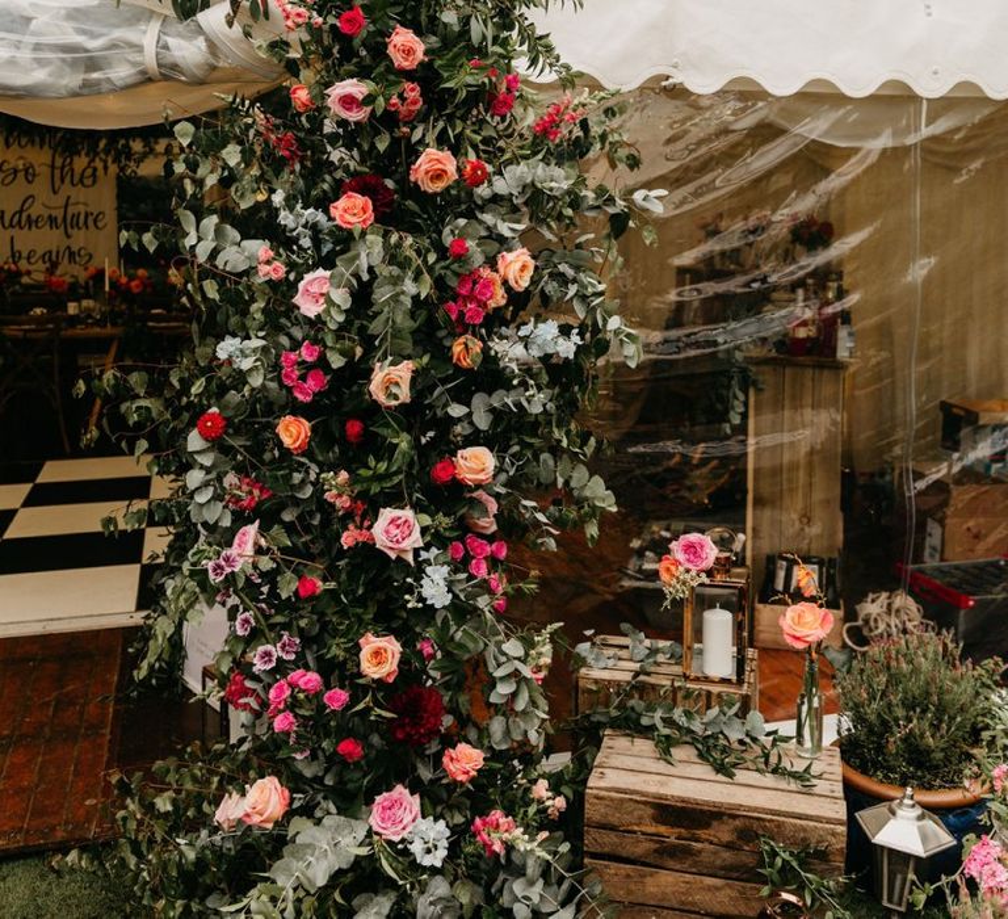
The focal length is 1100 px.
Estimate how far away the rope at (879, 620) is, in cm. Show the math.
Edges: (842, 636), (920, 606)
True size ≈ 27.9 cm
Size in the image = √((920 - 842)² + (636 - 606)²) = 84 px
Depth = focal length × true size / size in the image = 1100 × 27.9 / 84 = 365.4 cm
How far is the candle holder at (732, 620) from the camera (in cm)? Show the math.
Edges: (714, 575), (714, 683)
True size ≈ 26.1 cm
Size in the image = 683 - 575 = 108 px
Depth = focal length × true size / size in the image = 1100 × 26.1 / 108 = 265.8 cm
